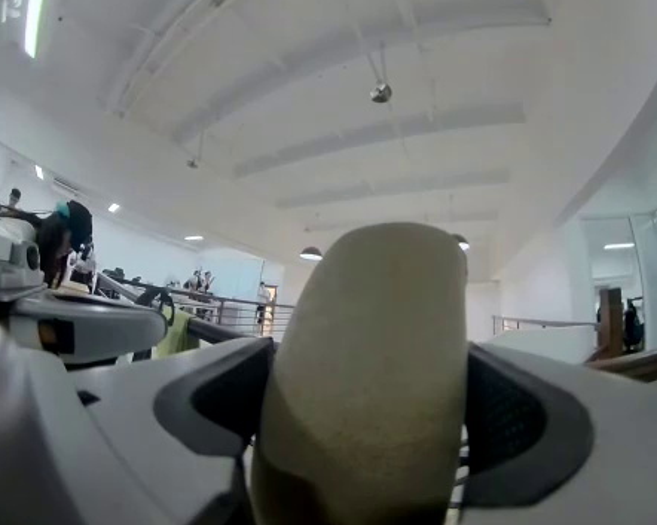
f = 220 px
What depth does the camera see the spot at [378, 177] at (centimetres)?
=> Approximately 429.2 centimetres
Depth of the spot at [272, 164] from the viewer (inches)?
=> Approximately 165.5 inches
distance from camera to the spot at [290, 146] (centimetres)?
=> Approximately 381.0 centimetres
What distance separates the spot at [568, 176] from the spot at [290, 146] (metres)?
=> Approximately 4.196 metres
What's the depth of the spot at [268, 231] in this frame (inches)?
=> Approximately 241.1 inches
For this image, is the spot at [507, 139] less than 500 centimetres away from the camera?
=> Yes
